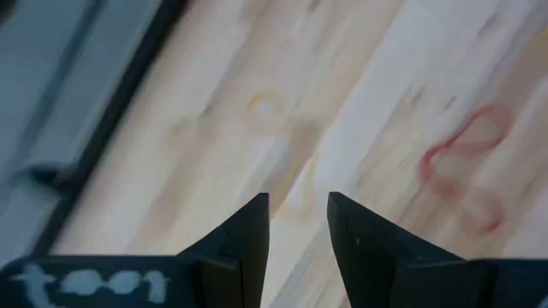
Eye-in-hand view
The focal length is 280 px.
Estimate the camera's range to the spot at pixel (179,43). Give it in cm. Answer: Roughly 32.8 cm
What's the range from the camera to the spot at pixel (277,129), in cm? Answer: Roughly 28.5 cm
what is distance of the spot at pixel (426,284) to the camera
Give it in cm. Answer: Roughly 5.0 cm
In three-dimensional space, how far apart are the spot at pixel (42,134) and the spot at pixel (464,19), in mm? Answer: Roughly 546 mm
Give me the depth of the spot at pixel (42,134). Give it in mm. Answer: Roughly 406 mm
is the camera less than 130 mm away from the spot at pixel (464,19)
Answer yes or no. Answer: No
